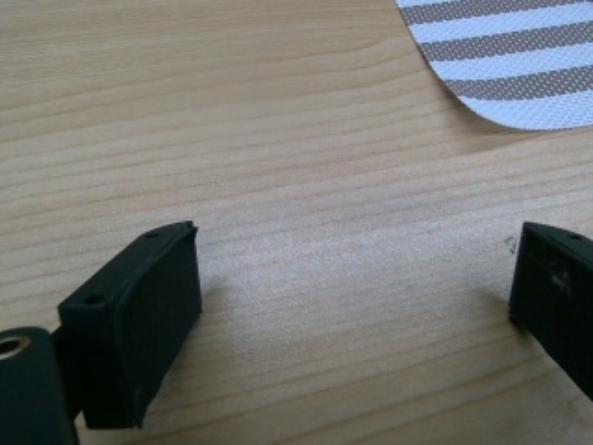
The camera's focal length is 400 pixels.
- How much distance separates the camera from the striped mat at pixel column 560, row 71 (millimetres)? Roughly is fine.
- 137 millimetres
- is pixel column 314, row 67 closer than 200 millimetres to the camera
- Yes
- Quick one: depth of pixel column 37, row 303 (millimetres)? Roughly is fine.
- 106 millimetres
